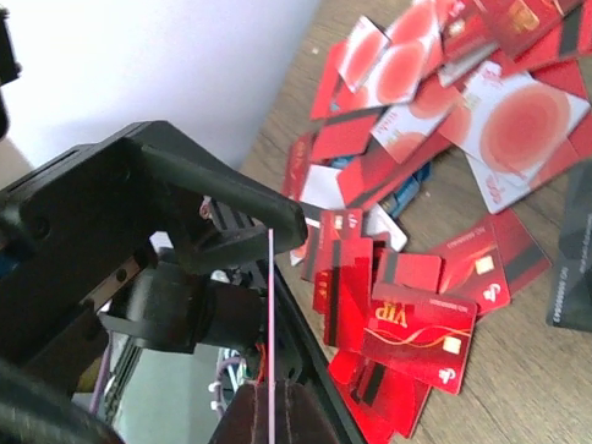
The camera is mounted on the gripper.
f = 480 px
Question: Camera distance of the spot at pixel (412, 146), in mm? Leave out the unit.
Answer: 357

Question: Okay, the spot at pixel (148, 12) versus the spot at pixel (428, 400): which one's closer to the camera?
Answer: spot at pixel (428, 400)

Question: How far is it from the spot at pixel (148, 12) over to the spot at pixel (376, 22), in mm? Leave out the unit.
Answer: 294

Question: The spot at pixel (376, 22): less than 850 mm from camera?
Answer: yes

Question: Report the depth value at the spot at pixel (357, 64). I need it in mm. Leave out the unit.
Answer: 461

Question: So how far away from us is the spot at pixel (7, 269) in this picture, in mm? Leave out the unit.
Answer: 157

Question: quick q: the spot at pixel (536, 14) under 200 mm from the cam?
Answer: no

